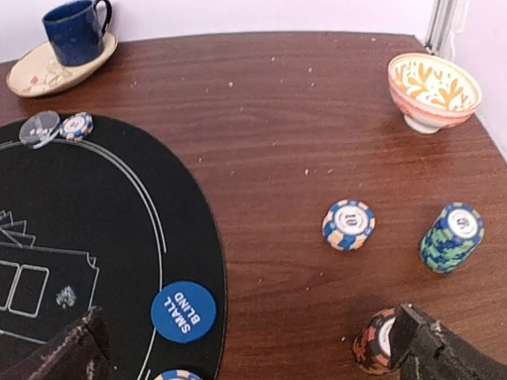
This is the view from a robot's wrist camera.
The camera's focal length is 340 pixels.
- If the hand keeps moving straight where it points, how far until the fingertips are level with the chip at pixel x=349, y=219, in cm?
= 15.6
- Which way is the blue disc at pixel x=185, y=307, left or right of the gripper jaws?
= left
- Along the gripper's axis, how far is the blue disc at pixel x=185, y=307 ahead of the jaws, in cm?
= 9.9
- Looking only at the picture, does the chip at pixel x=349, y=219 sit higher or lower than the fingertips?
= higher
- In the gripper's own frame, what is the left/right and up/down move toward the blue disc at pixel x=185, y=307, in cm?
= 4.8 left and 10.6 down
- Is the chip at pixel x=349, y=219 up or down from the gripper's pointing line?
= down
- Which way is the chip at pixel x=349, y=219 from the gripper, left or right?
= right
